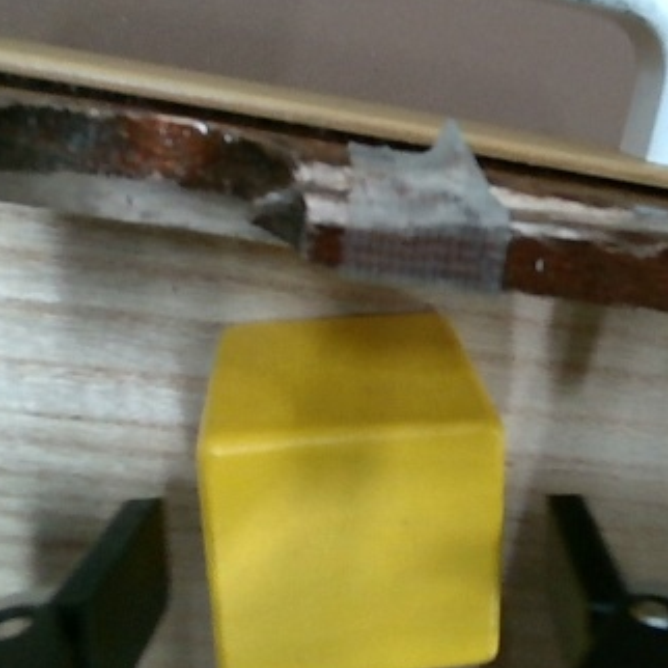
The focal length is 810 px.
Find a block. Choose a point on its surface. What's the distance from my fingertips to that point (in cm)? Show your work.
Where the fingertips would meet: pixel (356, 523), depth ≈ 16.4 cm
Block: pixel (351, 444), depth ≈ 12.1 cm
Forward = object depth - fingertip depth = 12.1 - 16.4 = -4.3 cm
Right of the fingertips ≈ 0.2 cm
Down from the fingertips ≈ -2.7 cm
Distance = √(forward² + right² + down²) = √((-4.3)² + 0.2² + (-2.7)²) = 5.1 cm
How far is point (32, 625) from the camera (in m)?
0.11
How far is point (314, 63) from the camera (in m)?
0.27
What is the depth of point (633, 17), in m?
0.13
